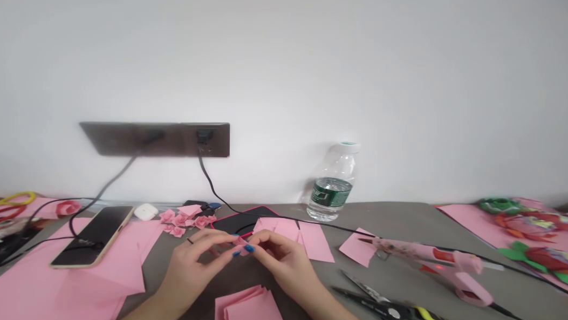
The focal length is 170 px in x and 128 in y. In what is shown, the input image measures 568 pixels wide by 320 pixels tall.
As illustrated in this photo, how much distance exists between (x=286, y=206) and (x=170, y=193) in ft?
0.952

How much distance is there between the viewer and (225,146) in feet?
0.970

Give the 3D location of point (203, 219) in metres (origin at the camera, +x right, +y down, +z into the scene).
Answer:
(-0.163, 0.166, 0.311)

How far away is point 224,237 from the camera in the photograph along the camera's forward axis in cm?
21.1

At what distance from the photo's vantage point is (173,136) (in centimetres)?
25.7

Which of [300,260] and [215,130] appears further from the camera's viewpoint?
[215,130]

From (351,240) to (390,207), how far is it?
20.9 cm

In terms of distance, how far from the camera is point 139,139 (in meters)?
0.238

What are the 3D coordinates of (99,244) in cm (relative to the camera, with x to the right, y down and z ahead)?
(-32.5, 20.3, 20.0)

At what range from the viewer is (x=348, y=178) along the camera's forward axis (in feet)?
1.165

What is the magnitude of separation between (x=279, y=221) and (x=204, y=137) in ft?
0.896

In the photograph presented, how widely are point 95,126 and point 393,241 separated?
547 millimetres

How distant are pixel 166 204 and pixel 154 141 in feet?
0.741

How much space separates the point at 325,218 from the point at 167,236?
343mm

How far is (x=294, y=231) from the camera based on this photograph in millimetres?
345

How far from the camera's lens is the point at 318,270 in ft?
0.928

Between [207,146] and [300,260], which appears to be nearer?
[300,260]

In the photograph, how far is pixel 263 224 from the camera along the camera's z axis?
1.104 feet

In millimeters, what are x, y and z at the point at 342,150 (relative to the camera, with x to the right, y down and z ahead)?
(93, -21, 344)

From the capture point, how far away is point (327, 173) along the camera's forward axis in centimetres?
36.5
